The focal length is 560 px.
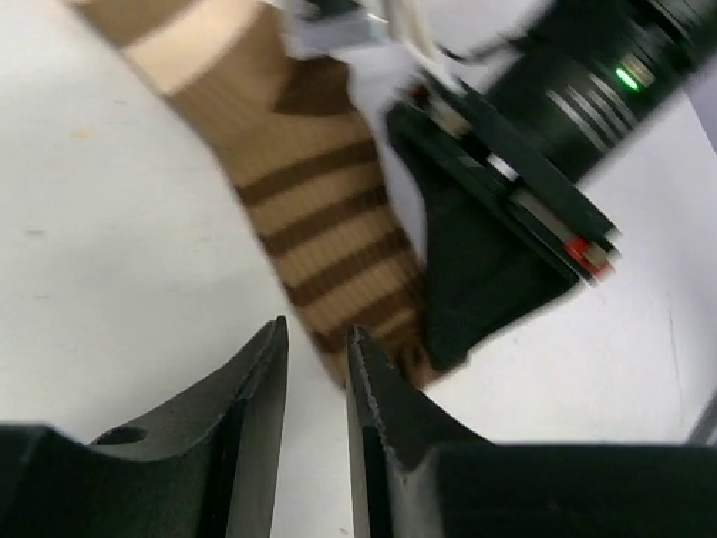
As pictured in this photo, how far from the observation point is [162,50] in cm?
23.7

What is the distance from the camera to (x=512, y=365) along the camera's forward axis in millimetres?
315

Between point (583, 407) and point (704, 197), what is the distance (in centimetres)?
30.5

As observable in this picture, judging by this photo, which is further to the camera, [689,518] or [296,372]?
[296,372]

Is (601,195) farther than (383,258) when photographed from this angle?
Yes

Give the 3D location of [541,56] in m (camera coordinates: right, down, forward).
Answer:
(0.065, -0.076, 0.201)

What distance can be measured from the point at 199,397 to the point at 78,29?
0.639 ft

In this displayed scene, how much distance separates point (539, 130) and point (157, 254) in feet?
0.493

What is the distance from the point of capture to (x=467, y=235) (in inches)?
9.05

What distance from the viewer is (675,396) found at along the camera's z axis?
406mm

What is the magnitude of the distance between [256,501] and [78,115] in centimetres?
17.4

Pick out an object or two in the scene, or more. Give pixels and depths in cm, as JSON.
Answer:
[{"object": "sock", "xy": [312, 195], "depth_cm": 25.7}]

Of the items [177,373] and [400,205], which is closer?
[177,373]

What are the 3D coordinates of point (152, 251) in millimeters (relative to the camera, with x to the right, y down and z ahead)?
(-80, -7, 213)

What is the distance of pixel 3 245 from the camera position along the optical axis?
184 mm

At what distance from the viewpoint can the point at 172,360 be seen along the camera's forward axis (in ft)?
0.678

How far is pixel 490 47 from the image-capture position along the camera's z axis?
15.11 inches

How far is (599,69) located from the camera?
19.3 cm
